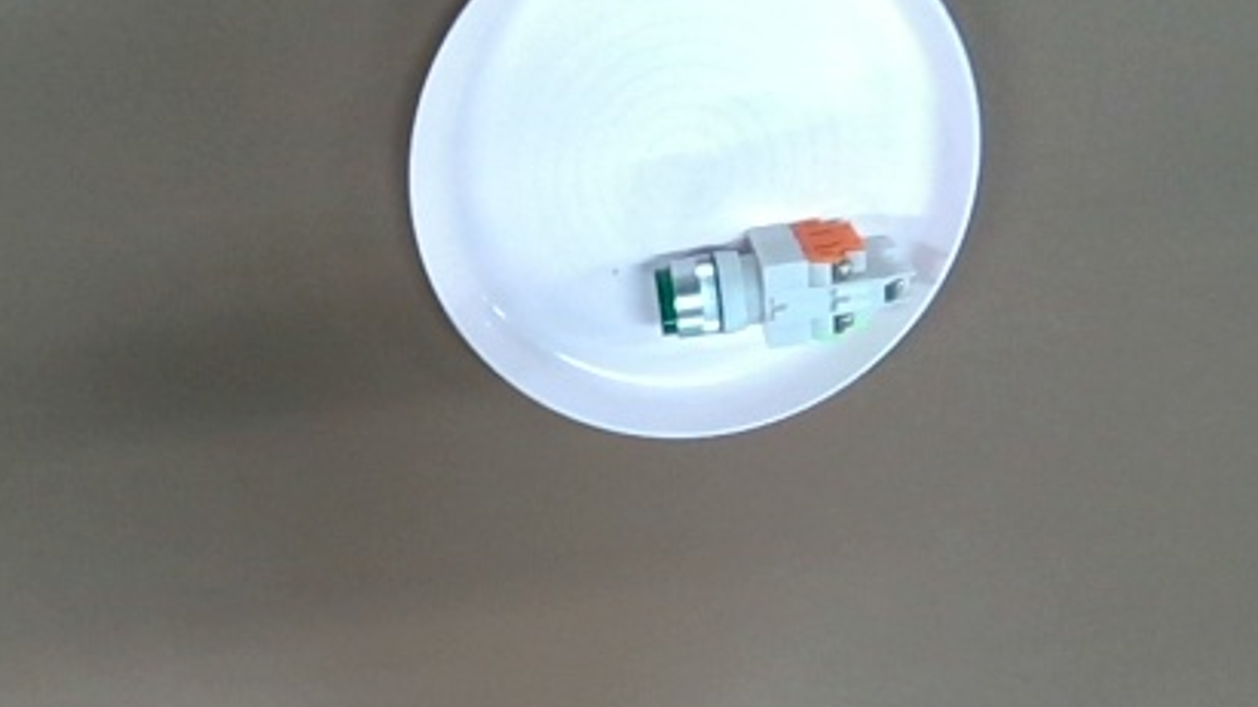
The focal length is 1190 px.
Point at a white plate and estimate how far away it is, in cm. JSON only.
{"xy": [705, 59], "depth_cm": 37.9}
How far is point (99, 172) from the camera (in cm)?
40.7
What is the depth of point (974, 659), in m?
0.50
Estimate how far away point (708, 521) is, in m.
0.47
